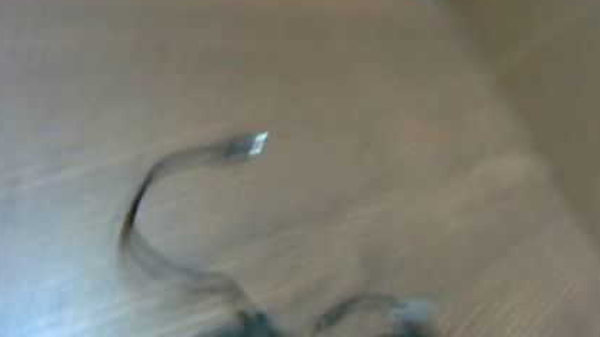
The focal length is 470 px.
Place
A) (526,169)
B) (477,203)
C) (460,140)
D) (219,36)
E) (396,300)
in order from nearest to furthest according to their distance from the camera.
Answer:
(396,300)
(219,36)
(477,203)
(460,140)
(526,169)

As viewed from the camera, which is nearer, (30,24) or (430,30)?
(30,24)

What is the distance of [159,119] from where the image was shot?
431 millimetres

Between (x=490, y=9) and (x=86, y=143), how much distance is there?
76.3cm

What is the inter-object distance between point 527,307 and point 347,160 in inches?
12.57

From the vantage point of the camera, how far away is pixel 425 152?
0.632m

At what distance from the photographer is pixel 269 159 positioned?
47.7cm

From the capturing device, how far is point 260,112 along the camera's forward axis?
0.502 m

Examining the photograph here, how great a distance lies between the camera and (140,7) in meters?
0.482

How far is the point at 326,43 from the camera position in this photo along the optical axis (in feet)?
2.059

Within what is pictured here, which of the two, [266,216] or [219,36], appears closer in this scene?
[266,216]

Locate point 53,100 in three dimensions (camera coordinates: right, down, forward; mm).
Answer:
(-196, -54, 387)

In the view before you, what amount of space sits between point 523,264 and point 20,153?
60.9cm

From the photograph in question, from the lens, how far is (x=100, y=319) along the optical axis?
329mm

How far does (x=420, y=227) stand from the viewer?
1.814 feet

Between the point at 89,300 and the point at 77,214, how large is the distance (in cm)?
6.4

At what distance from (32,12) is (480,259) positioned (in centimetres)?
55.6

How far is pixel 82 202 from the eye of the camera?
360 millimetres

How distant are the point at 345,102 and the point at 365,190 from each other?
0.412ft

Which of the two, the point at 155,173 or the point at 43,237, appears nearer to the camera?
the point at 43,237

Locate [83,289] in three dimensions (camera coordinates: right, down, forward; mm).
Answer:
(-149, 84, 332)

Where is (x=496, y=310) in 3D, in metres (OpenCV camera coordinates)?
(0.245, 0.177, 0.557)

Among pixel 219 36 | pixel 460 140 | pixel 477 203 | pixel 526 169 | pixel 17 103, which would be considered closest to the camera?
pixel 17 103
